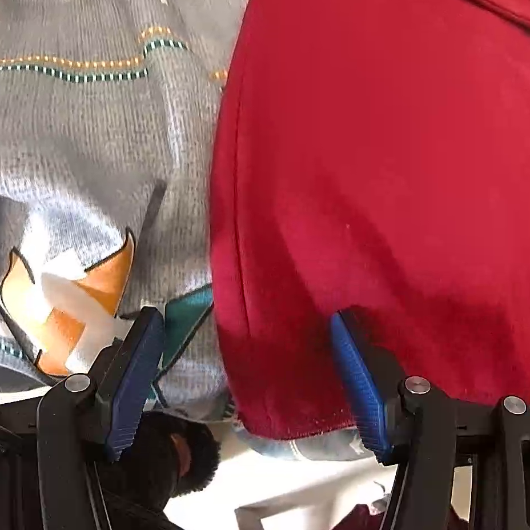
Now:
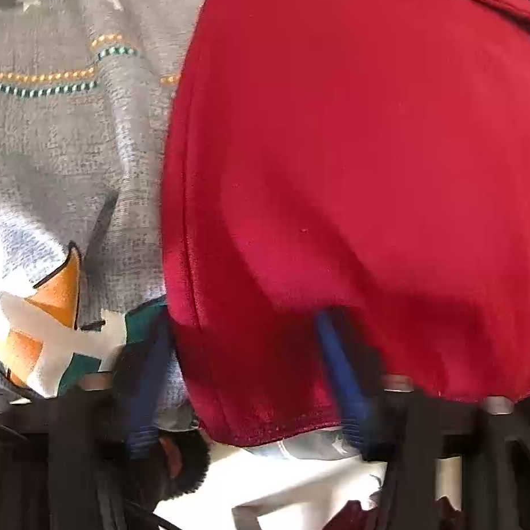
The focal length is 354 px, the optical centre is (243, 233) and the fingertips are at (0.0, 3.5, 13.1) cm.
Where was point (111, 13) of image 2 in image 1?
[158, 7]
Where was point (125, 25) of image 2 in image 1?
[171, 20]
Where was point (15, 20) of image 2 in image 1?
[57, 6]
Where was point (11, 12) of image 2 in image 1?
out of view
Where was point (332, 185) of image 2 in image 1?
[368, 187]
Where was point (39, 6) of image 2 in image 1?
out of view
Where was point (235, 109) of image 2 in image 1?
[281, 108]
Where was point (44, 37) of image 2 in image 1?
[87, 25]
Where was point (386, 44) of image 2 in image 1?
[421, 54]
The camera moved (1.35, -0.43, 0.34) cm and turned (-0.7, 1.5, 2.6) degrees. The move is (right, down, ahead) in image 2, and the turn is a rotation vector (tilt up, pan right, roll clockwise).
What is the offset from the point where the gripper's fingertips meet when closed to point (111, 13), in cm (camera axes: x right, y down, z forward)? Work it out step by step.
Match in image 1: (158, 7)
Lens distortion: too large to triangulate
Depth: about 13.6 cm
Right of the camera: about -6.3 cm
Down from the camera: about -10.5 cm
From the fingertips = (right, down, depth) - fingertips = (-6.3, -10.5, 13.6) - (0.0, 3.5, 13.1) = (-6.3, -14.0, 0.5) cm
If I closed now, would that point be between the fingertips? no
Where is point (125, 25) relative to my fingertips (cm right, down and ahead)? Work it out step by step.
Match in image 1: (171, 20)
Lens distortion: too large to triangulate
Depth: about 14.0 cm
Right of the camera: about -5.6 cm
Down from the camera: about -9.9 cm
From the fingertips = (right, down, depth) - fingertips = (-5.6, -9.9, 14.0) - (0.0, 3.5, 13.1) = (-5.6, -13.4, 0.9) cm
If I closed now, would that point be between the fingertips? no
